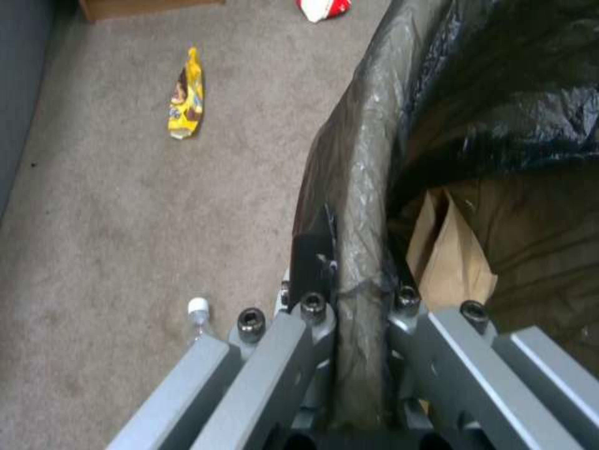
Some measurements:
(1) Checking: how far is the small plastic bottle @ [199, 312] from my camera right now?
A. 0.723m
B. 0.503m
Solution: B
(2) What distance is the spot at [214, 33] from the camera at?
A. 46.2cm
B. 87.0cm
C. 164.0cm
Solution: B
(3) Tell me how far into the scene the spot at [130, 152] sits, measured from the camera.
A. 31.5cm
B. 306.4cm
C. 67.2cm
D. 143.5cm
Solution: C
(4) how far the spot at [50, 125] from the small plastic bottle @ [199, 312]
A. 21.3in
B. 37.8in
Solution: A
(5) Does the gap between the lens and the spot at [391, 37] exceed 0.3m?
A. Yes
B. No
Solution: B
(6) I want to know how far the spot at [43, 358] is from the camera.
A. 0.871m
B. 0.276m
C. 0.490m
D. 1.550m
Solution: C
